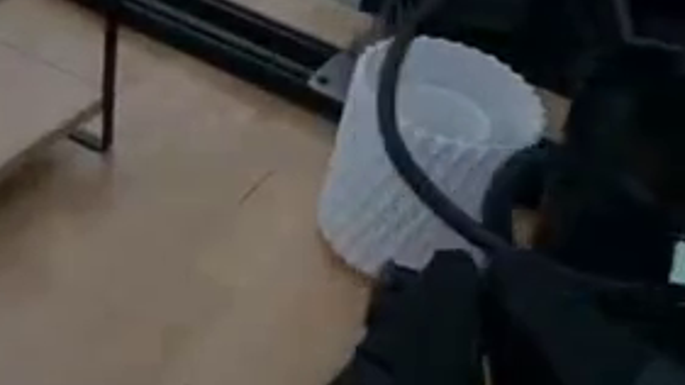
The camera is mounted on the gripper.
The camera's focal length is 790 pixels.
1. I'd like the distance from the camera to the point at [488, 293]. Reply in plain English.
The distance from the camera to the point at [488, 293] is 92 mm.
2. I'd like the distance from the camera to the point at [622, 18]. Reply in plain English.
The distance from the camera to the point at [622, 18] is 286 mm.
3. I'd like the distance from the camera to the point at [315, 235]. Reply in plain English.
The distance from the camera to the point at [315, 235] is 536 mm.
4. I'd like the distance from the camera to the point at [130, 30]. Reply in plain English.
The distance from the camera to the point at [130, 30] is 674 mm.
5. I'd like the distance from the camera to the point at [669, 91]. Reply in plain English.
The distance from the camera to the point at [669, 91] is 274 mm.
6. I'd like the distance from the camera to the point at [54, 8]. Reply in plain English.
The distance from the camera to the point at [54, 8] is 674 mm.
